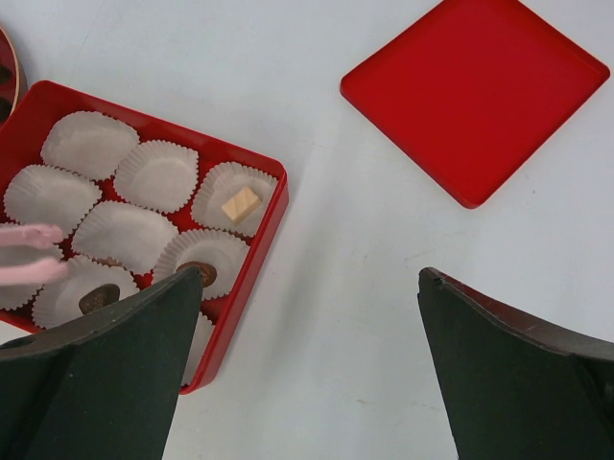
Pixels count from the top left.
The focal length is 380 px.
- Would you say the spot at pixel (576, 441) or the spot at pixel (90, 184) is farther from the camera? Answer in a sentence.
- Of the spot at pixel (576, 441) and the spot at pixel (90, 184), the one with the larger depth is the spot at pixel (90, 184).
- What's the range from the camera to the spot at pixel (92, 86)? Give it in mm. Answer in a sentence.
- The camera's distance to the spot at pixel (92, 86) comes out to 411 millimeters.
- If I'm looking through this camera, how far away is the spot at pixel (281, 251)? Give it in mm. Answer in a sentence.
- The spot at pixel (281, 251) sits 360 millimeters from the camera.
